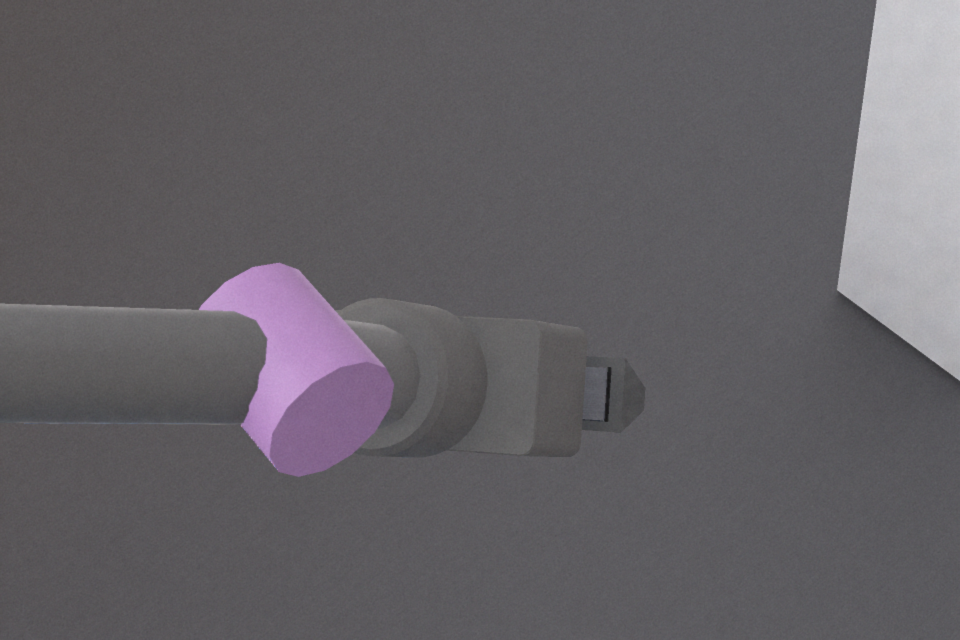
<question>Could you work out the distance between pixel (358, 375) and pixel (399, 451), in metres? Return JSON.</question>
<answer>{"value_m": 0.09}</answer>
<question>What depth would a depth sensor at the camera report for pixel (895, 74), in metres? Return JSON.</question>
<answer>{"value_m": 2.10}</answer>
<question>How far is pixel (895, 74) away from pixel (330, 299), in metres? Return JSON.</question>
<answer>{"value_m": 0.61}</answer>
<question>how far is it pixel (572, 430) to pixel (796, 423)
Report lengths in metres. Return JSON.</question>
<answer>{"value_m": 1.28}</answer>
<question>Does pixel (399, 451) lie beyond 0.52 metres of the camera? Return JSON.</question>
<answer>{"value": true}</answer>
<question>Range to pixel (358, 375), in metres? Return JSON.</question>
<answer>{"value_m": 0.87}</answer>
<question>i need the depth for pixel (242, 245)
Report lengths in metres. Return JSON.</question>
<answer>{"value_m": 2.42}</answer>
